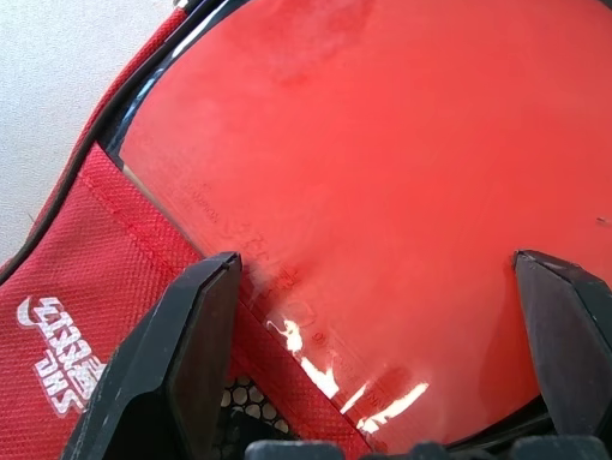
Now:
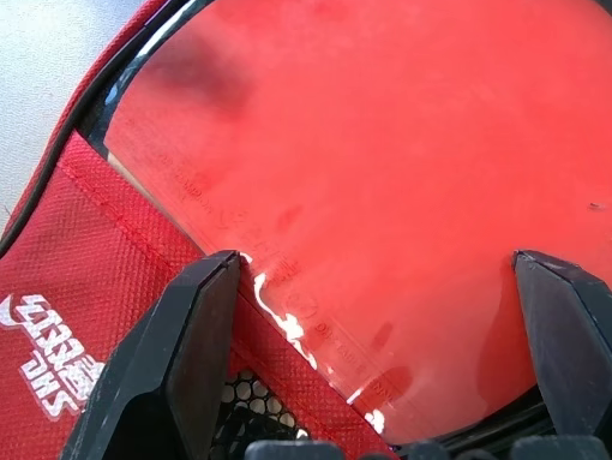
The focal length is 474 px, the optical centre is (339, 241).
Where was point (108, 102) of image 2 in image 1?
[127, 115]
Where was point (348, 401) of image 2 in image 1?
[341, 411]
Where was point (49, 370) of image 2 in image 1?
[59, 369]
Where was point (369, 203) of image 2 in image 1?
[371, 213]
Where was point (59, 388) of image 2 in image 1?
[67, 387]
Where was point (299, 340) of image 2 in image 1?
[296, 348]
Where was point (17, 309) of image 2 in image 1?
[34, 310]
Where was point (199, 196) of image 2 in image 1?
[206, 206]
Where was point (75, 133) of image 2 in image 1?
[95, 145]
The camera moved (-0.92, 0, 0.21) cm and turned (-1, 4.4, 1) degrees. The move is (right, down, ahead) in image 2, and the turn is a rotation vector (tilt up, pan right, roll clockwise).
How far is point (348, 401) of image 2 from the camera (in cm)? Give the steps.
Match in image 1: (341, 411)
Lens distortion: small
Corrected for the turn = (341, 411) rotated by (1, -4.4, -1) degrees = (308, 402)
Shift in x = 308 - 348 = -40 px
Pixels from centre = 308 - 339 = -31 px
Depth = (focal length * move right - pixels from centre * move ahead) / shift = (474 * (-0.92) - (-31) * 0.21) / (-40) = (-436.08 - (-6.51)) / (-40) = -429.57 / (-40) = 10.7 cm
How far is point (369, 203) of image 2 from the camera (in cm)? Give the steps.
Match in image 1: (371, 213)
Lens distortion: small
Corrected for the turn = (371, 213) rotated by (1, -4.4, -1) degrees = (334, 205)
Shift in x = 334 - 369 = -35 px
Pixels from centre = 334 - 339 = -5 px
Depth = (focal length * move right - pixels from centre * move ahead) / shift = (474 * (-0.92) - (-5) * 0.21) / (-35) = (-436.08 - (-1.05)) / (-35) = -435.03 / (-35) = 12.4 cm
